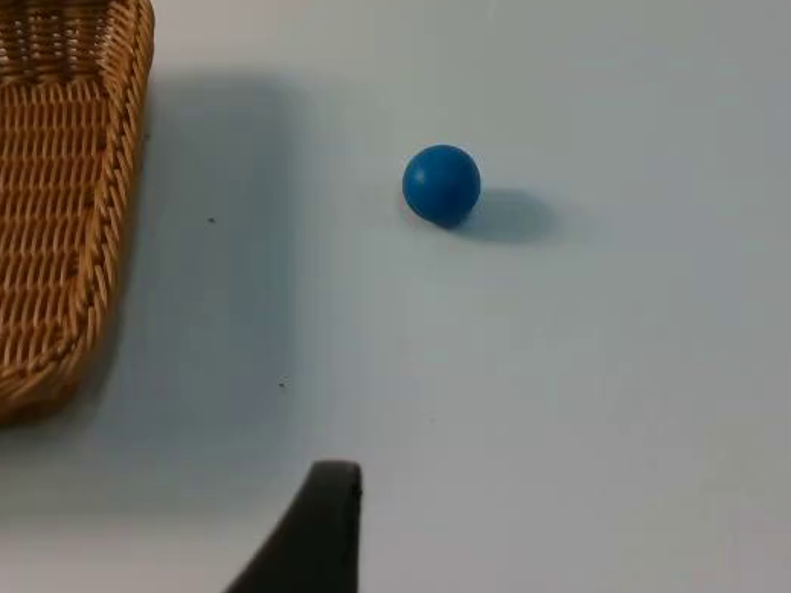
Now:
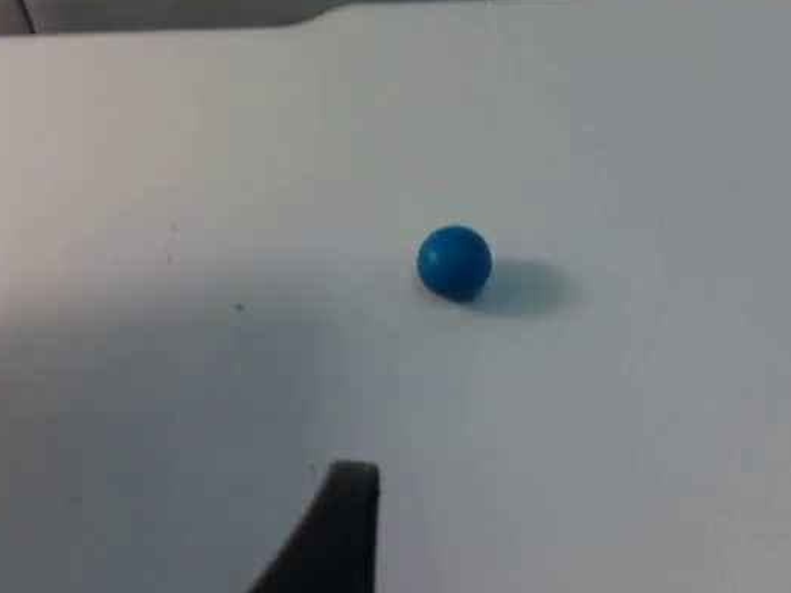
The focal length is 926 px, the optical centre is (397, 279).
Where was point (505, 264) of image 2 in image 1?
[496, 191]
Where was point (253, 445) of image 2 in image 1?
[221, 362]
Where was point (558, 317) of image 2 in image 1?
[549, 247]
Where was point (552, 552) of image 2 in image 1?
[532, 483]
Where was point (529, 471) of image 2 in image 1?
[511, 400]
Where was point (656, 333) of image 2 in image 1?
[651, 267]
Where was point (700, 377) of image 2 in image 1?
[695, 313]
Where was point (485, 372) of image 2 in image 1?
[470, 299]
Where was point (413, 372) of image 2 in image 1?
[394, 295]
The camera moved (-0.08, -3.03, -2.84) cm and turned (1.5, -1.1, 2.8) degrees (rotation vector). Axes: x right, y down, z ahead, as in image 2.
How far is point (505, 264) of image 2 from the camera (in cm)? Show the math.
Match in image 1: (496, 191)
Lens distortion: small
Without the rotation = (496, 191) rotated by (-1.5, 1.1, -2.8) degrees = (510, 210)
Shift in y = 210 - 264 = -54 px
Pixels from centre = 210 - 279 = -69 px
Depth = (focal length * move down - pixels from centre * move ahead) / shift = (926 * (-3.03) - (-69) * (-2.84)) / (-54) = (-2805.78 - 195.96) / (-54) = -3001.74 / (-54) = 55.6 cm
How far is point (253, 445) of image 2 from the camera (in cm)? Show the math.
Match in image 1: (221, 362)
Lens distortion: small
Without the rotation = (221, 362) rotated by (-1.5, 1.1, -2.8) degrees = (244, 394)
Shift in y = 394 - 445 = -51 px
Pixels from centre = 394 - 279 = 115 px
Depth = (focal length * move down - pixels from centre * move ahead) / shift = (926 * (-3.03) - 115 * (-2.84)) / (-51) = (-2805.78 - (-326.6)) / (-51) = -2479.18 / (-51) = 48.6 cm
